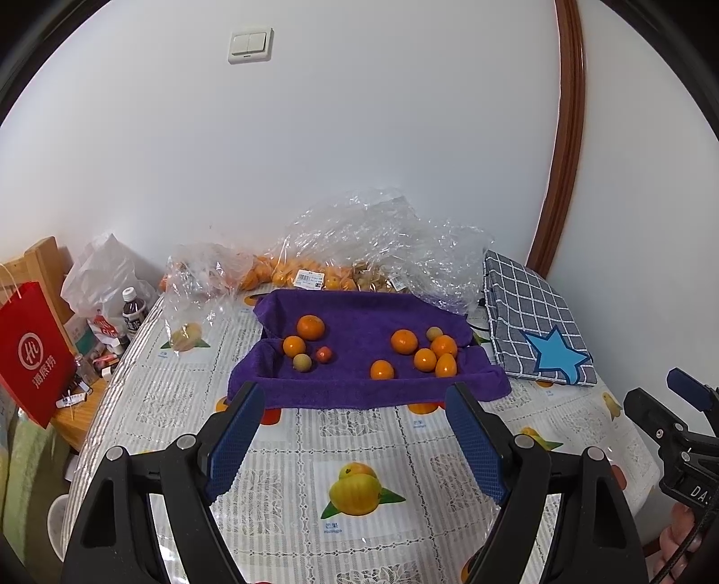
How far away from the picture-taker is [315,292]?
0.480m

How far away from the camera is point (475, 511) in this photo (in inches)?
8.70

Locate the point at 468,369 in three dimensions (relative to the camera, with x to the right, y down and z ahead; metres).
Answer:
(0.174, 0.088, 0.395)

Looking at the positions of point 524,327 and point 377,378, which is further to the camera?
point 524,327

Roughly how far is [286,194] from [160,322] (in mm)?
366

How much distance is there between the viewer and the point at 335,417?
0.323 metres

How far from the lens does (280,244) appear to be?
557 mm

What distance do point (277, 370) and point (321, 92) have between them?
0.532m

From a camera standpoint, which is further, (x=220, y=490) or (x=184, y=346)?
(x=184, y=346)

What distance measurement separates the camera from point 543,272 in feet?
2.247

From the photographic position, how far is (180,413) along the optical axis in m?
0.284

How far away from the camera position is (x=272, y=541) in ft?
0.604

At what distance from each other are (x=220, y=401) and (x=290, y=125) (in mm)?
521

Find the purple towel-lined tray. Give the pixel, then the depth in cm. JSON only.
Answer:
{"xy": [360, 391], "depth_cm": 32.6}

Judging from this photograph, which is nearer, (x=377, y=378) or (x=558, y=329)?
(x=377, y=378)

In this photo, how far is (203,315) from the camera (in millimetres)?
419

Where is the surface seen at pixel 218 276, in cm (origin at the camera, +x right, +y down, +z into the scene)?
(-24.3, -6.3, 44.6)

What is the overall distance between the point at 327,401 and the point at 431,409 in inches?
5.43
